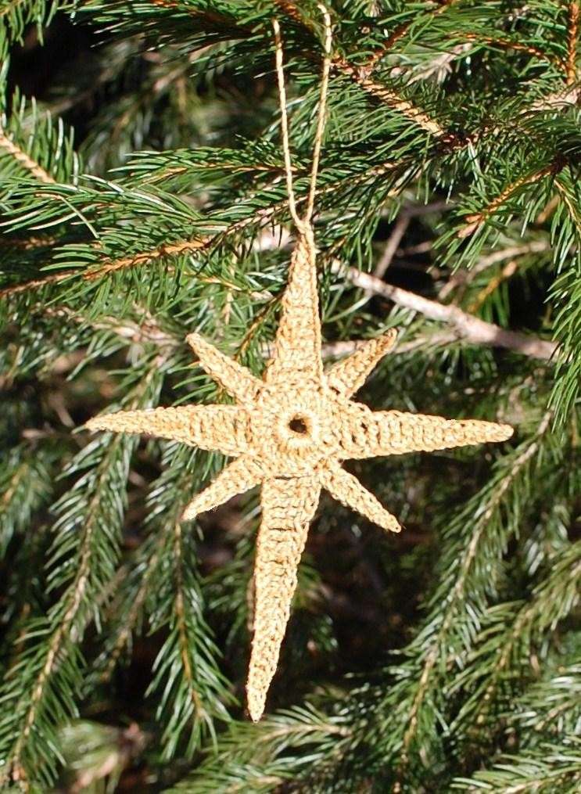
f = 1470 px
Taking its longest dimension, the crocheted star ornament at (293, 425) measures about 0.186 m.
Between the crocheted star ornament at (293, 425) and the brown branch at (452, 317), the one lying at greater depth is the brown branch.
In reality, the brown branch at (452, 317) is 0.006 m wide.
The pine branch at (460, 589) appears at a camera distance of 0.497 m.
A gripper closing on the crocheted star ornament at (293, 425) needs an opening of about 0.107 m.
